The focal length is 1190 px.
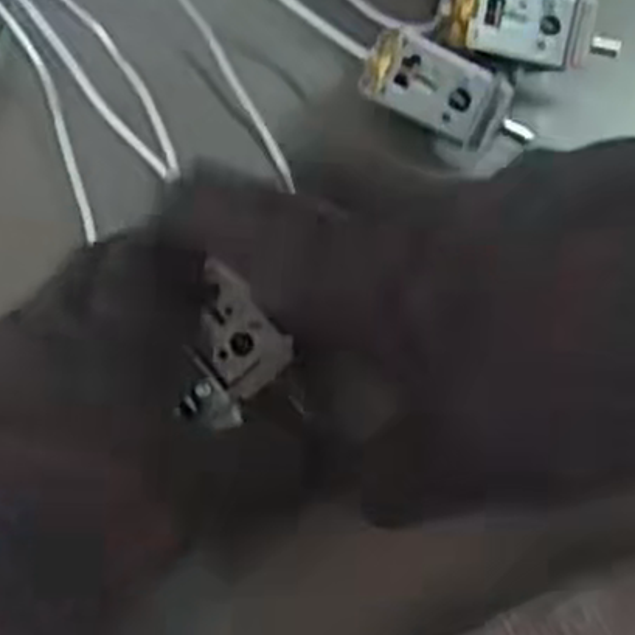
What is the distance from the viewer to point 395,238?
0.282 metres

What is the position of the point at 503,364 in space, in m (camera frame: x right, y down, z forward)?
(0.042, 0.010, 0.265)

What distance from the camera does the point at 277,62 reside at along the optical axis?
42.1 centimetres

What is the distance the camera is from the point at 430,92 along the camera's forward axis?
1.164 feet

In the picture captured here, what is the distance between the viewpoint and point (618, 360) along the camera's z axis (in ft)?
0.835

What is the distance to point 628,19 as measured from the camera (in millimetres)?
409

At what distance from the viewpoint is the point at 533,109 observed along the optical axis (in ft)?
1.323

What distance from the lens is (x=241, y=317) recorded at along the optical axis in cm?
35.0

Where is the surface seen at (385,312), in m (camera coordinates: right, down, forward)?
(0.016, -0.001, 0.283)

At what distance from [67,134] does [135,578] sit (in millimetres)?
162

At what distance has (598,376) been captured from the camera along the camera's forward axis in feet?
0.843

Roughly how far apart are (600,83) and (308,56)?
10.1 centimetres

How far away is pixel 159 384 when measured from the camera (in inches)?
13.18

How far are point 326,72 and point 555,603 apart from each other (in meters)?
0.207

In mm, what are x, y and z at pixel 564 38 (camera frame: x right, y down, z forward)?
(74, -84, 357)
